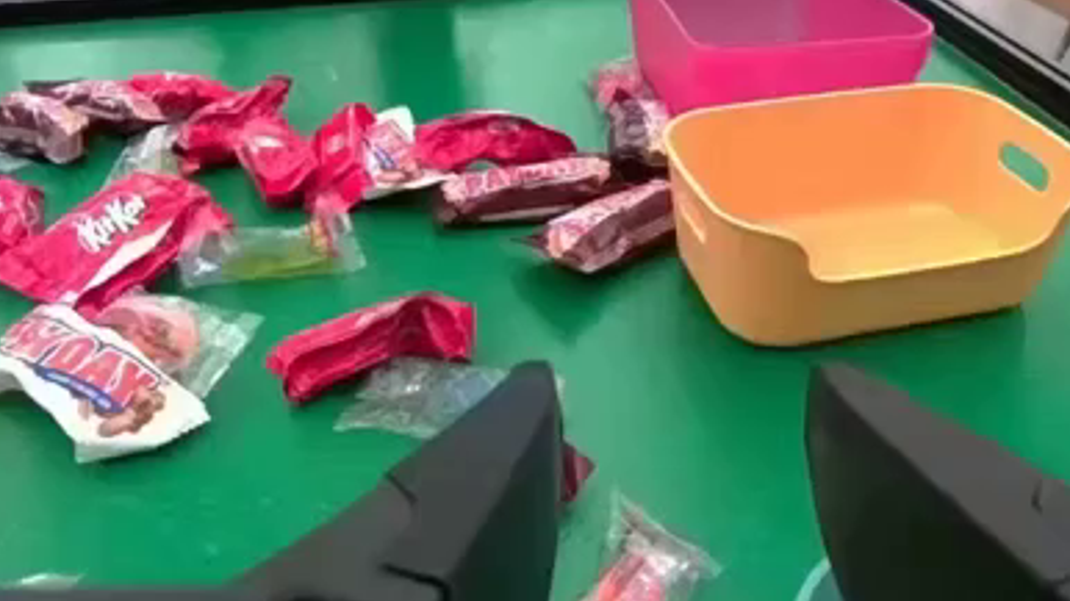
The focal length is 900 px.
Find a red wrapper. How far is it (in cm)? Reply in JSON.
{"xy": [417, 325], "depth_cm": 33.3}
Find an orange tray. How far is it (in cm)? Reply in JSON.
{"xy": [880, 200], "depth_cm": 41.9}
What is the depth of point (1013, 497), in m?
0.070
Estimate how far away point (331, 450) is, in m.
0.302
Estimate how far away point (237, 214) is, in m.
0.431
